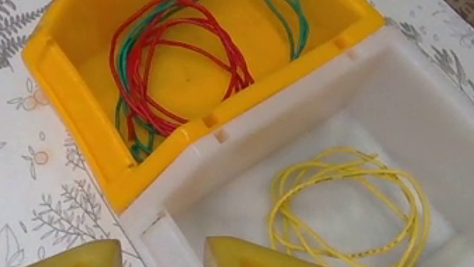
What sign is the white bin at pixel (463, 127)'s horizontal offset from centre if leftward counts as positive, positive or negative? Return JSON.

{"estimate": "negative"}

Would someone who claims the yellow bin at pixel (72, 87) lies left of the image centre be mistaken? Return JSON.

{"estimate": "no"}

